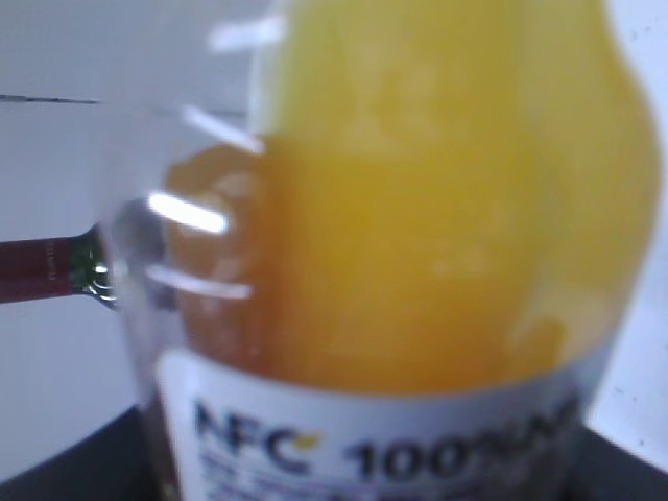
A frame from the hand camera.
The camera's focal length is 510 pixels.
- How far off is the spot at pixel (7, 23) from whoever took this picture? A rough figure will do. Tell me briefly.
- It's roughly 14 inches from the lens.
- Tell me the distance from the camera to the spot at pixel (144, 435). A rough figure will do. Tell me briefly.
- The spot at pixel (144, 435) sits about 3 inches away.
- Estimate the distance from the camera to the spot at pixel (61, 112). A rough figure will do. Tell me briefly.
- 15 inches, roughly.
